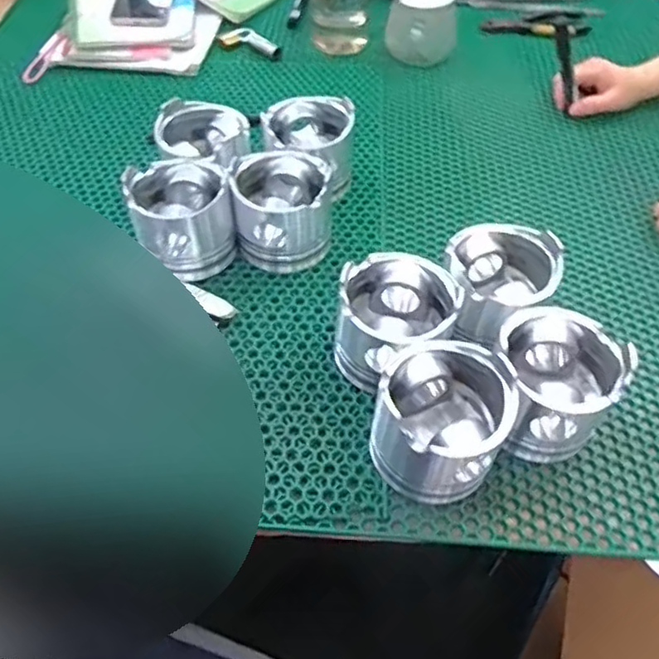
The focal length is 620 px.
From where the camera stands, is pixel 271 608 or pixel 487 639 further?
pixel 487 639

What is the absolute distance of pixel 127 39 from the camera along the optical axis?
825mm

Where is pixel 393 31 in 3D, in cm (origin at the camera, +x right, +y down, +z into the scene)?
(8.5, -39.6, 82.5)

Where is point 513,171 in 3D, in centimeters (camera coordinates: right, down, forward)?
(21.0, -18.1, 71.3)

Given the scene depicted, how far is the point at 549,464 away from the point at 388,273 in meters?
0.194

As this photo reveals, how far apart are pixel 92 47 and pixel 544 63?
23.57 inches

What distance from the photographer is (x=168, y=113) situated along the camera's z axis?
620mm

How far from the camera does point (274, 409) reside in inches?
19.67

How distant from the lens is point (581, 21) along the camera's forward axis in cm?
90.5

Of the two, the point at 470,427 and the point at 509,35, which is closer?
the point at 470,427

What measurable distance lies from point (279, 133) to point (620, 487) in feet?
1.529

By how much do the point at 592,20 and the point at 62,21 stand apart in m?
0.754

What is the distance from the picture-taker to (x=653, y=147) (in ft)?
2.386

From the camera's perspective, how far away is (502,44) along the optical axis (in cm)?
87.1

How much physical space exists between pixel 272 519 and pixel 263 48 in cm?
67.5

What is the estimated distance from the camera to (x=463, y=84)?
0.826m

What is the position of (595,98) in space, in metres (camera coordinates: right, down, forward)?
(0.323, -0.281, 0.757)

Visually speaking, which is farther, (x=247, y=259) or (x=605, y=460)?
(x=247, y=259)

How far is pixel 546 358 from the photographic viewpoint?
1.621 ft

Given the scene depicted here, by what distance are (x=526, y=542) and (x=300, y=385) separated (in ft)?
0.677

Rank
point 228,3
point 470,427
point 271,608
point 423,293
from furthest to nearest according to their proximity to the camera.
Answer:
point 228,3 > point 271,608 > point 423,293 > point 470,427

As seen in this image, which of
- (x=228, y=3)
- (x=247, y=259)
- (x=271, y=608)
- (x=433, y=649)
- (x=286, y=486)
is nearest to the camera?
(x=286, y=486)

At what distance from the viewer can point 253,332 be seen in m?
0.546
